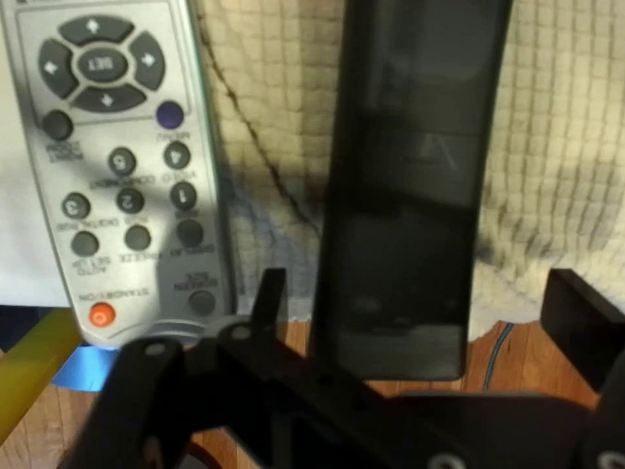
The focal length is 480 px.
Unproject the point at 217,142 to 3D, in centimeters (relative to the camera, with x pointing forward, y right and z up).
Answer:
(14.2, -2.8, 2.7)

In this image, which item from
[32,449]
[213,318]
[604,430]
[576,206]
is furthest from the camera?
[32,449]

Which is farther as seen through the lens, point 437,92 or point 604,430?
point 437,92

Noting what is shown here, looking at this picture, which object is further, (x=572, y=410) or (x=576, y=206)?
(x=576, y=206)

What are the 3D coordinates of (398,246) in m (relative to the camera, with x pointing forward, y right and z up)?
(0.148, 0.027, -0.004)

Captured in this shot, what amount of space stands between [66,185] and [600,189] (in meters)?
0.179

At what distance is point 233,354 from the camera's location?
0.353 feet

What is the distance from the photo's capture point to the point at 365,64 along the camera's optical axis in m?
0.137

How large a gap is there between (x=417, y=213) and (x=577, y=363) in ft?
0.206

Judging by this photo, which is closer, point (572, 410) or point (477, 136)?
point (572, 410)

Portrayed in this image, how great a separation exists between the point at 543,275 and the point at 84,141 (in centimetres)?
17.3

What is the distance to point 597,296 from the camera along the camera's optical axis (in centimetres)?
13.3

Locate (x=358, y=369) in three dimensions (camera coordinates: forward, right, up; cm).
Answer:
(15.5, 1.5, -4.4)

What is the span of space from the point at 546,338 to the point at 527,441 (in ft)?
3.206

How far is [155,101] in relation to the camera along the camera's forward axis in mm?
131

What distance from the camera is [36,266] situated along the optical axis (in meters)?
0.177

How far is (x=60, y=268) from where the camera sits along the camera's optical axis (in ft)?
0.461

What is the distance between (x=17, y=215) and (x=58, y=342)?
0.559m

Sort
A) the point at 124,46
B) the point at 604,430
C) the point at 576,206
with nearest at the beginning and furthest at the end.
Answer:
the point at 604,430 → the point at 124,46 → the point at 576,206

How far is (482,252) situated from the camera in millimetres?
180

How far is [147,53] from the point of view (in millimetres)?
127

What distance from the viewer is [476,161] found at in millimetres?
144

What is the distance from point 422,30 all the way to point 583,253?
11.3 cm
